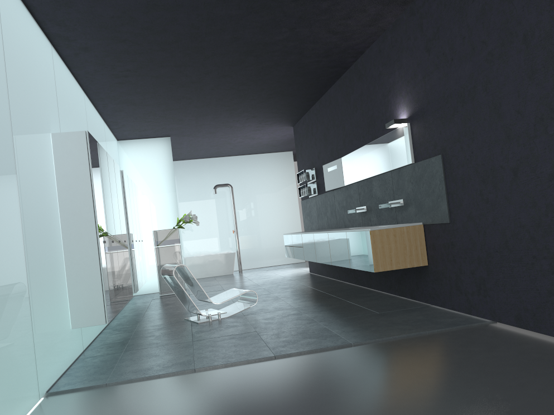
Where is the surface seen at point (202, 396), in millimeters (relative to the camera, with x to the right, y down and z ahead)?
(-577, 1471, 3815)

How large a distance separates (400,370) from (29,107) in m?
4.21

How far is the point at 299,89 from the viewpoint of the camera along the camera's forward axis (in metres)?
9.43

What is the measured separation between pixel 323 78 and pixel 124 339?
5.49 m

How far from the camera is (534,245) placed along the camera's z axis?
14.4 ft

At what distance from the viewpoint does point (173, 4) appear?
5.46 meters

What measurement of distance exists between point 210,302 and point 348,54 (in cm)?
433

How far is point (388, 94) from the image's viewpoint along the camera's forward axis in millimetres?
7058

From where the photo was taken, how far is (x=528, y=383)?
3.32 m

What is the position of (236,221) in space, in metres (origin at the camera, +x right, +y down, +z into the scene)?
(-1.26, 0.46, 15.51)

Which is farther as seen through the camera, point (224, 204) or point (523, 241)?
point (224, 204)

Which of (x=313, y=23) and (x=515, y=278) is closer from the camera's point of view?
(x=515, y=278)

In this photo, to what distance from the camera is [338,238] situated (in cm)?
754

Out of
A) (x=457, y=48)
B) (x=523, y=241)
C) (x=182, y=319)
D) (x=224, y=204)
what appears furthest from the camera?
(x=224, y=204)

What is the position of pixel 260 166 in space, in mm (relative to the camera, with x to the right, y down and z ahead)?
(-557, -1353, 16497)

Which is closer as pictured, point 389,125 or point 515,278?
point 515,278

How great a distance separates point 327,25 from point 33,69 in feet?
11.8

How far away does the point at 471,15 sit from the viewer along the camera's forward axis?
16.4 feet

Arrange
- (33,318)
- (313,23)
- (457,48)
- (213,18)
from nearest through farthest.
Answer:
(33,318) → (457,48) → (213,18) → (313,23)

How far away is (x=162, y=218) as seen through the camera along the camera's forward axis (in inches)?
475

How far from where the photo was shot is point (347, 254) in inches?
284

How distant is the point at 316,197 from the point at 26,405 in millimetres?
8123

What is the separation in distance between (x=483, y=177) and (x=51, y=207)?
4508 millimetres
